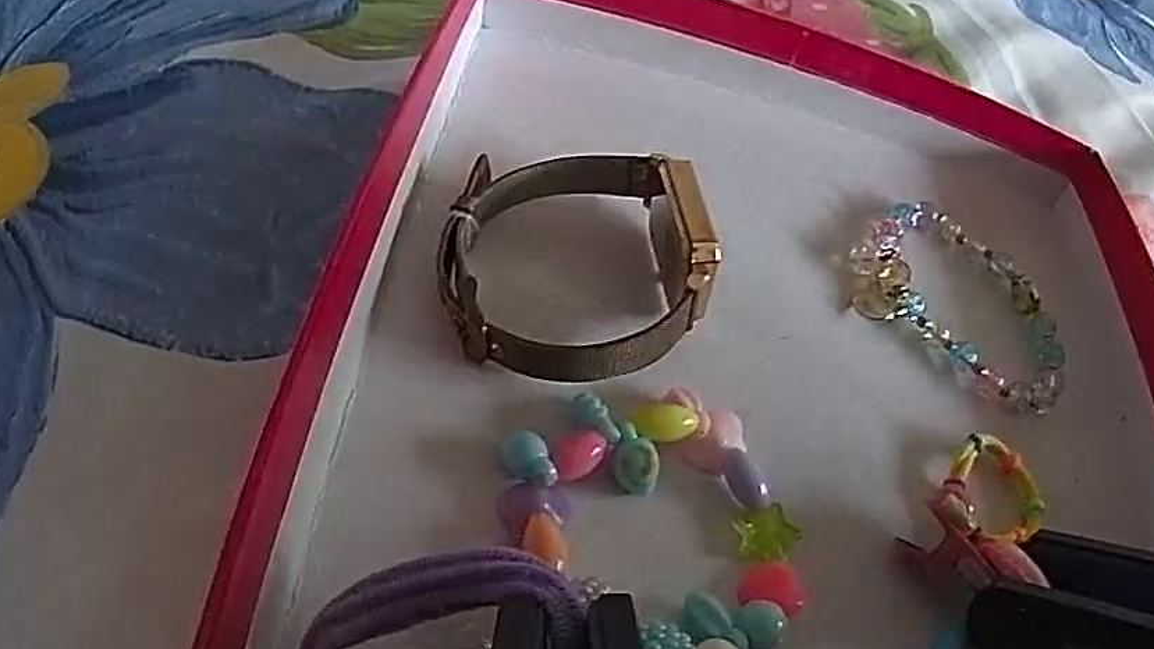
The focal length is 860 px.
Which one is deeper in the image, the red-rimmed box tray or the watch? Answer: the red-rimmed box tray
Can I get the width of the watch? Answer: around 5.7 cm
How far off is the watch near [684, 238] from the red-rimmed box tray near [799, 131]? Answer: around 9.3 cm
